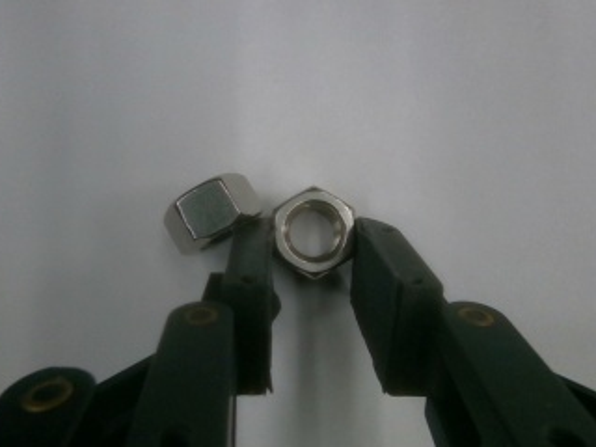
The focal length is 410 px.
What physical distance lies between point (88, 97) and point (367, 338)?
9.8 cm

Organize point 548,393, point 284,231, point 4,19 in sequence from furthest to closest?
point 4,19 → point 284,231 → point 548,393

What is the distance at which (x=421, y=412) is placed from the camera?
0.109 metres

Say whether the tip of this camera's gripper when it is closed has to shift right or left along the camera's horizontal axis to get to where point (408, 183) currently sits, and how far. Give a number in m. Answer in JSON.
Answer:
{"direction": "right", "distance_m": 0.028}

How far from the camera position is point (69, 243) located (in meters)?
0.107

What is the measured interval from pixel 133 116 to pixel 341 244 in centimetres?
6.9

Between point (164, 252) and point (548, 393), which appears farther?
point (164, 252)

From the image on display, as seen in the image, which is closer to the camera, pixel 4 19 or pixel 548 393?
pixel 548 393

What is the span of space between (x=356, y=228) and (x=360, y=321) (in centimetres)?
2.0

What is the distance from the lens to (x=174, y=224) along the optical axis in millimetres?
93

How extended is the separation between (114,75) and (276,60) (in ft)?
0.152

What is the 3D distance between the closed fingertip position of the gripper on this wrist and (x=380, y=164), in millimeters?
32

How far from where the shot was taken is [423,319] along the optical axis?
0.069 m

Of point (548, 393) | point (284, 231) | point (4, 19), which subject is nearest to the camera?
point (548, 393)

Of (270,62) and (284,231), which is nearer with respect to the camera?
(284,231)

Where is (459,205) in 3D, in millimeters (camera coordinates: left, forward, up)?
(-45, 115, 5)

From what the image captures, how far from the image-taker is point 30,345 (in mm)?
104

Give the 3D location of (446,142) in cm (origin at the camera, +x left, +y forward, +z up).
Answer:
(-4.2, 11.7, 2.3)

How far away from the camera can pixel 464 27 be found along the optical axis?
120 millimetres

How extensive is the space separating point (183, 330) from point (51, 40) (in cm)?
10.1

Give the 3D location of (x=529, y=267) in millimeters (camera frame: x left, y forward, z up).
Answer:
(-64, 115, -12)

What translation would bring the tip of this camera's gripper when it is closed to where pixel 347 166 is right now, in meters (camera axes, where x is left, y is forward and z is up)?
(-0.011, 0.002, 0.024)

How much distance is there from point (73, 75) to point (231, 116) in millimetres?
47

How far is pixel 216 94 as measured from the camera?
113mm

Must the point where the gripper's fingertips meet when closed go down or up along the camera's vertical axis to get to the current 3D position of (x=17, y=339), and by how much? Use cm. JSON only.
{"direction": "down", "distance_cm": 2.3}

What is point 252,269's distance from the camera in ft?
0.237

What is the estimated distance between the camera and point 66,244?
4.21 inches
